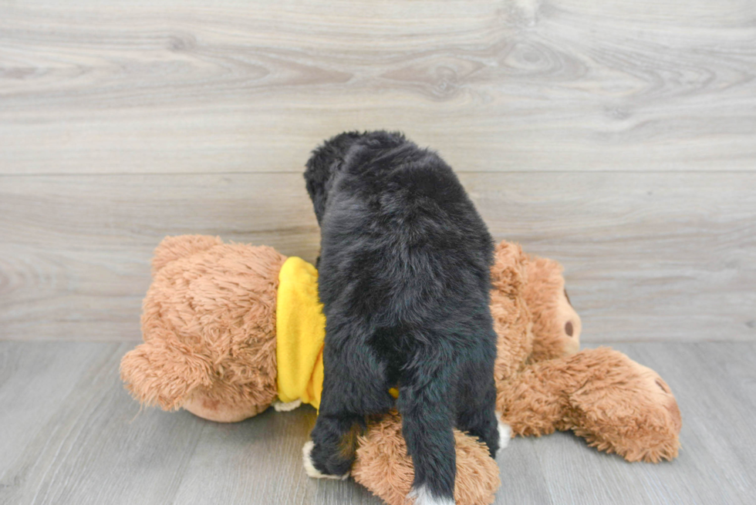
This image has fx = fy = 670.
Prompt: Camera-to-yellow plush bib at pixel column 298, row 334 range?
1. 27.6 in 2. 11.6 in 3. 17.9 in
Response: 1

